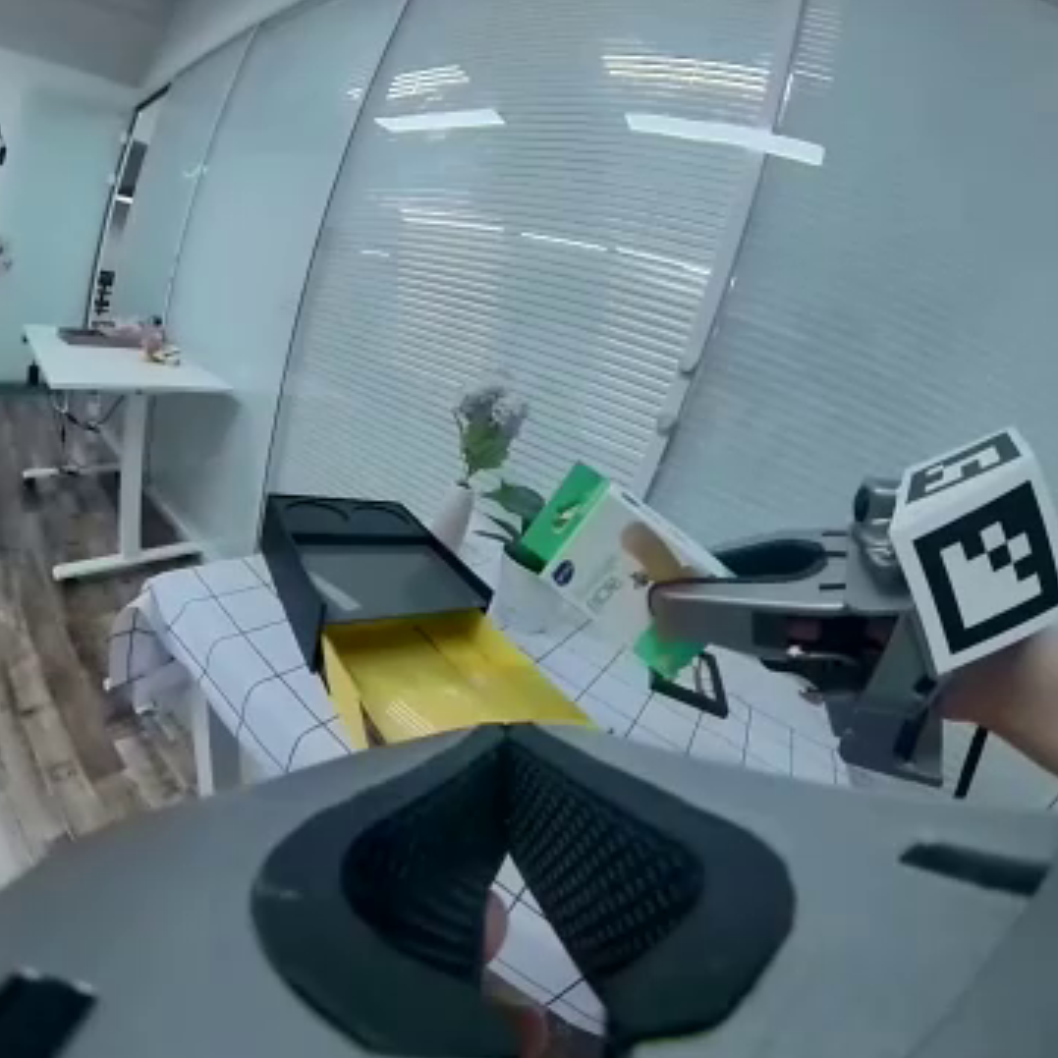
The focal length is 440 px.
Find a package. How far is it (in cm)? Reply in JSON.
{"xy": [599, 546], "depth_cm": 24.8}
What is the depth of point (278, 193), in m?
1.220
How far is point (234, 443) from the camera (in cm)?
144.6
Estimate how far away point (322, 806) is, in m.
0.068
